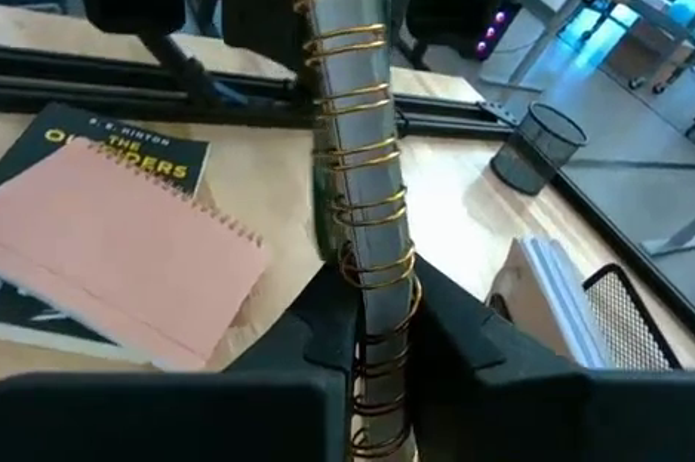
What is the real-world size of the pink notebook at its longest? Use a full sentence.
Measured end to end, the pink notebook is approximately 18 cm.
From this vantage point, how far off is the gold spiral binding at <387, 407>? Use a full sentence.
The picture puts the gold spiral binding at <387, 407> at a depth of 9 cm.
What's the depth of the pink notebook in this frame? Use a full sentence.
The pink notebook sits 33 cm from the camera.
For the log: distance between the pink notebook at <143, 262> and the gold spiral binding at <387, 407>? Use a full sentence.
The straight-line distance between the pink notebook at <143, 262> and the gold spiral binding at <387, 407> is 28 cm.
